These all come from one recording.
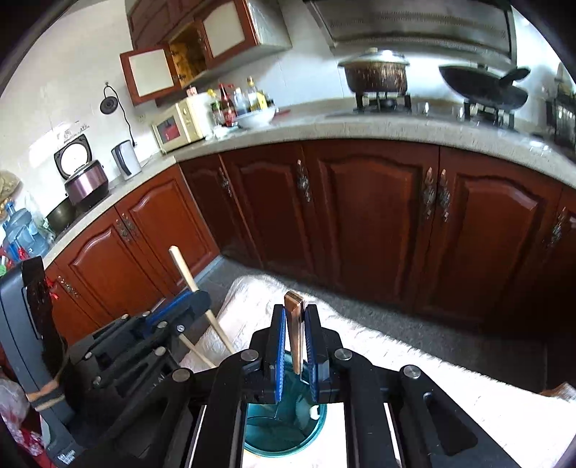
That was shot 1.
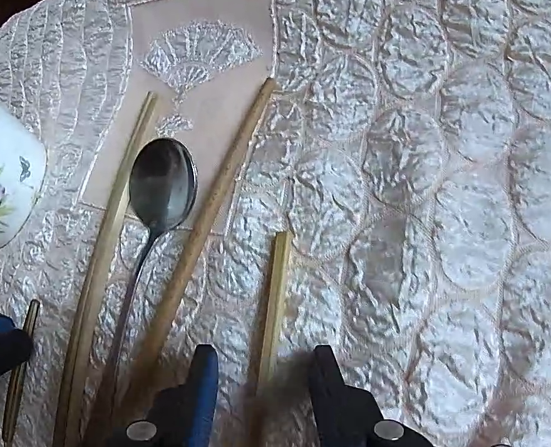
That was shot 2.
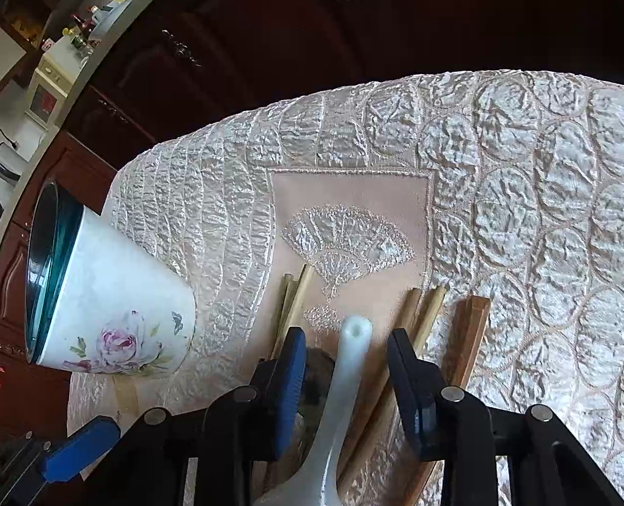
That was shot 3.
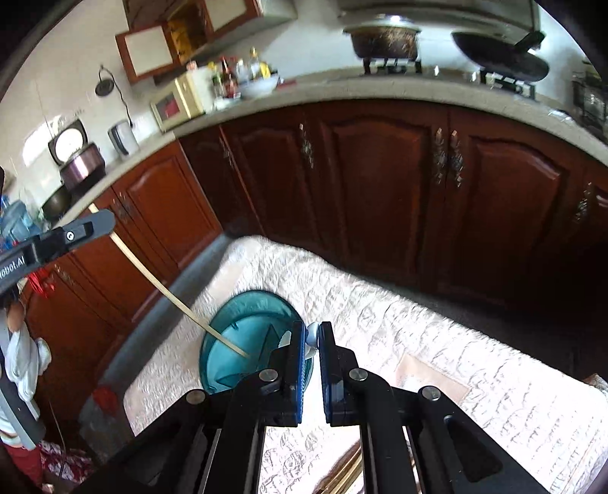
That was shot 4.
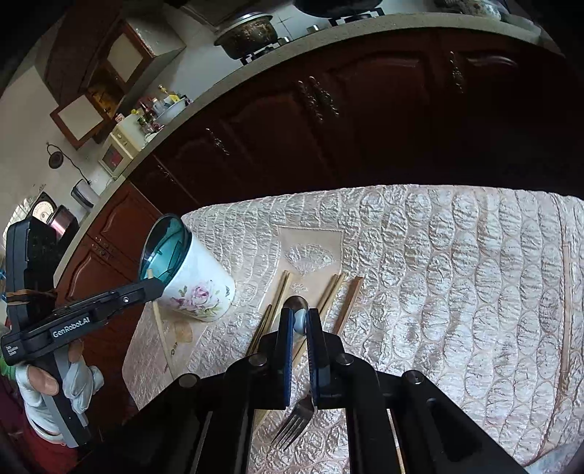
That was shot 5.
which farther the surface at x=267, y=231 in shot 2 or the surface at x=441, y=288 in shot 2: surface at x=267, y=231 in shot 2
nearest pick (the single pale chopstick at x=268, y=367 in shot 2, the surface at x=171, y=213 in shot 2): single pale chopstick at x=268, y=367 in shot 2
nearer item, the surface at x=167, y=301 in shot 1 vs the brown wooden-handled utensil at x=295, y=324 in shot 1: brown wooden-handled utensil at x=295, y=324 in shot 1
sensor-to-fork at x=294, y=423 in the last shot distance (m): 0.186
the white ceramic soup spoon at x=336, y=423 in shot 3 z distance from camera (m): 0.115
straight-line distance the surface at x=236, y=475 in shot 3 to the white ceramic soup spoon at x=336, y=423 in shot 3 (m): 0.075
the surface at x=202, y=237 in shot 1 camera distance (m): 1.299
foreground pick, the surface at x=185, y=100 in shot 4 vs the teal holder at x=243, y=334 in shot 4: teal holder at x=243, y=334 in shot 4
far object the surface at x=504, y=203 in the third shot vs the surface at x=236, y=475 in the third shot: surface at x=504, y=203 in the third shot
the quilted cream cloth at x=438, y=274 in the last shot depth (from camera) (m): 0.199
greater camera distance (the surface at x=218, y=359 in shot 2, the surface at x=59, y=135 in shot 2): surface at x=59, y=135 in shot 2
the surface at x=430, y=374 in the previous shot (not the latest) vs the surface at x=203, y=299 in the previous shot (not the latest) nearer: surface at x=430, y=374 in the previous shot (not the latest)
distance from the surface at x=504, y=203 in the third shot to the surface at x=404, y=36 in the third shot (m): 0.530
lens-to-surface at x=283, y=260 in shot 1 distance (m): 1.086
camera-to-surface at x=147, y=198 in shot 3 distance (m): 0.277
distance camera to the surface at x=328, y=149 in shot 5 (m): 0.676
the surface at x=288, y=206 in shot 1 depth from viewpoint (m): 0.821
